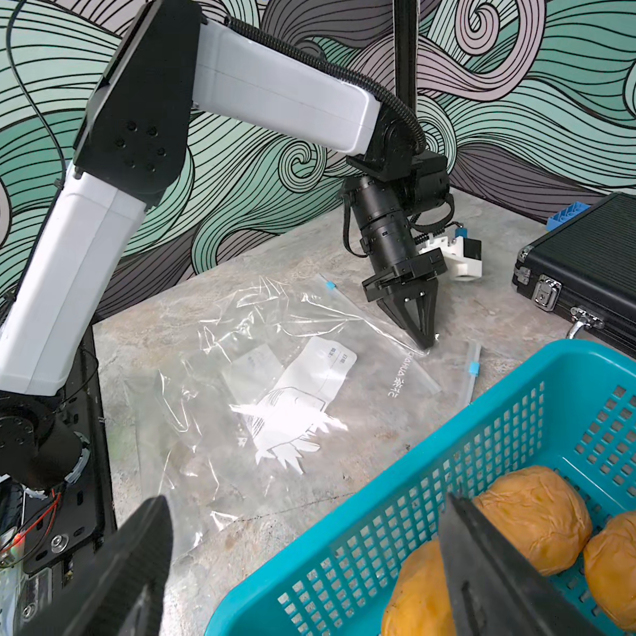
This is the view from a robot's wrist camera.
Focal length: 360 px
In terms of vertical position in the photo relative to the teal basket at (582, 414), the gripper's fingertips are further down.
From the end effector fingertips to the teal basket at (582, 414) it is 32.2 centimetres.
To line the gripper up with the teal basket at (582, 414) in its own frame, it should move 23.6 centimetres to the right and 12.3 centimetres down.
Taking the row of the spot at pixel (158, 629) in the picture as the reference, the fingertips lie above it.
